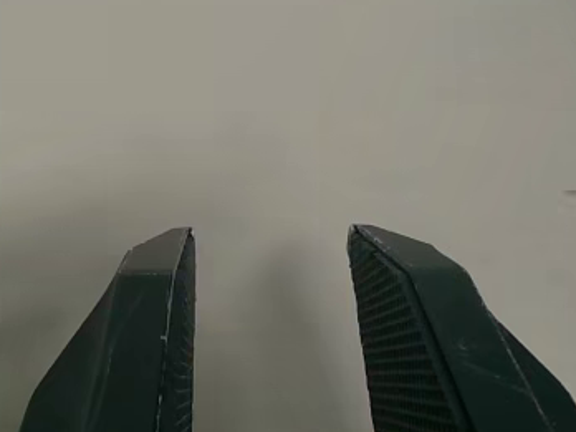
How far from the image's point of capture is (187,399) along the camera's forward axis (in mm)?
76

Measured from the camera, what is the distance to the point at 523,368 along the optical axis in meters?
0.07

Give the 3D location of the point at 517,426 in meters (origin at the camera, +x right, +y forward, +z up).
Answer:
(0.021, 0.062, -0.019)

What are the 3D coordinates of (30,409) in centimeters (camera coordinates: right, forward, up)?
(-2.5, 6.2, -1.9)

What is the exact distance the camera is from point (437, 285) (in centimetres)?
7.5

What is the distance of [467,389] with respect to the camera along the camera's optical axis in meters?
0.06

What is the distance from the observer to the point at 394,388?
77 millimetres

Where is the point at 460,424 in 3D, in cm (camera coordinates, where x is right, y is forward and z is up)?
(1.6, 6.2, -1.9)

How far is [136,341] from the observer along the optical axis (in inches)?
2.63

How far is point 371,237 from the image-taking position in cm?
9.0

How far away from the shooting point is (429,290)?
0.07 m

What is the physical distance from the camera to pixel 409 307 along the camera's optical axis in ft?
0.24
